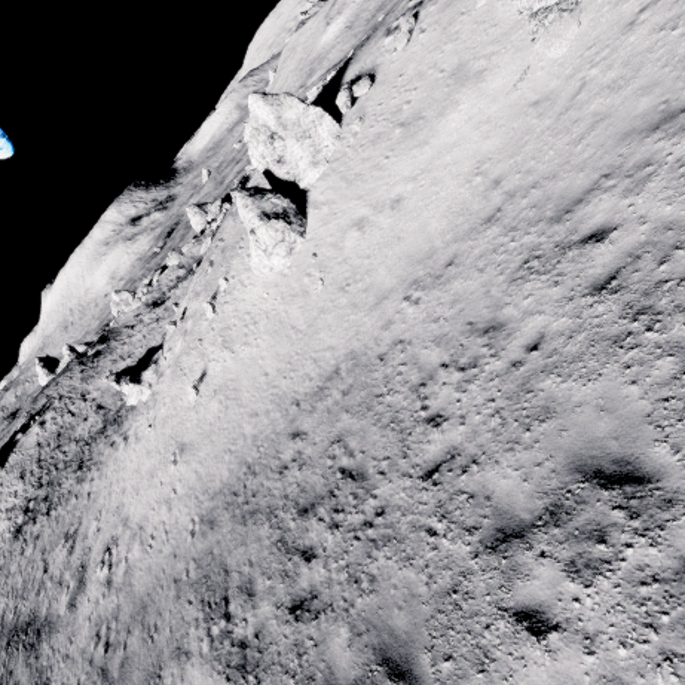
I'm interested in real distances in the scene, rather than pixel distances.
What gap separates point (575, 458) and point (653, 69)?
7.02 m

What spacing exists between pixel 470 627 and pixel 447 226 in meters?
9.21

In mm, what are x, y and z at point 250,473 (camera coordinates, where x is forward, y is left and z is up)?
(14524, 2739, -4025)

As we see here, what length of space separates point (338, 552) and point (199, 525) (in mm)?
7857

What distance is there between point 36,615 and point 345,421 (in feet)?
77.5

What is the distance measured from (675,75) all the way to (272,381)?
42.6 ft

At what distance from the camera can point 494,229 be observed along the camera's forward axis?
33.5 ft

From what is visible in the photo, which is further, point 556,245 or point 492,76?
point 492,76

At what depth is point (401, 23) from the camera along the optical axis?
59.9 feet

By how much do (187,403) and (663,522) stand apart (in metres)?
19.4

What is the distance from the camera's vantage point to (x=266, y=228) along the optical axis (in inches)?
706

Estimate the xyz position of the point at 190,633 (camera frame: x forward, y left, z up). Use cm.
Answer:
(1216, 390, -760)

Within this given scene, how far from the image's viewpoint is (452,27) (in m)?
15.2

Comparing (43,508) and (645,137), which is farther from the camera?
(43,508)

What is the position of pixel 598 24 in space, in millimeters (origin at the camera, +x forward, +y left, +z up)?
(10207, -5439, 6663)

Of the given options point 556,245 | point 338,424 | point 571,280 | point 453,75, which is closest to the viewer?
point 571,280

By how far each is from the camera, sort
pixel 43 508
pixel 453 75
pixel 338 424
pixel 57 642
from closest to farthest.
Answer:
pixel 338 424
pixel 453 75
pixel 57 642
pixel 43 508

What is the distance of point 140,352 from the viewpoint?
45.0m

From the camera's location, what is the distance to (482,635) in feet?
18.3

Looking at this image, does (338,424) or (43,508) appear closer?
(338,424)

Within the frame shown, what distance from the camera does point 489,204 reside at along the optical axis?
428 inches

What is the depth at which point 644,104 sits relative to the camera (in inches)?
313

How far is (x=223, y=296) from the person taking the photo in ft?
71.9
